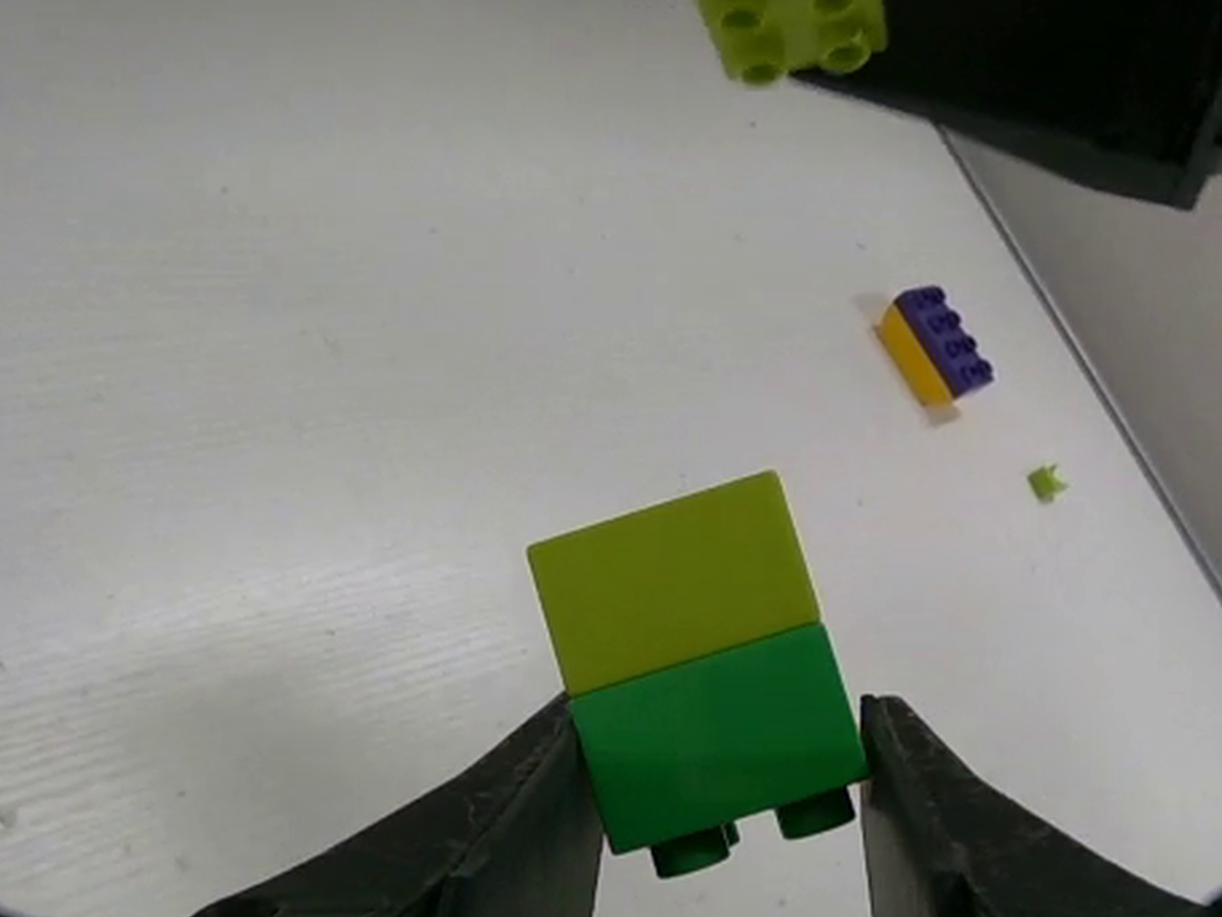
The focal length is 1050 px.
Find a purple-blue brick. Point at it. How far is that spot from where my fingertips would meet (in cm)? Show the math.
Where the fingertips would meet: pixel (730, 714), depth ≈ 14.9 cm
Purple-blue brick: pixel (933, 323), depth ≈ 57.1 cm
Forward = object depth - fingertip depth = 57.1 - 14.9 = 42.2 cm
Right of the fingertips ≈ 9.4 cm
Down from the fingertips ≈ -16.7 cm
Straight-line distance = √(forward² + right² + down²) = √(42.2² + 9.4² + (-16.7)²) = 46.3 cm
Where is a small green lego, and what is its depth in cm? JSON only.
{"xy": [1046, 483], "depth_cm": 61.3}
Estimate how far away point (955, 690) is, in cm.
48.9
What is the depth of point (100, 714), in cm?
27.6
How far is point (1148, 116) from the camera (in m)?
0.193
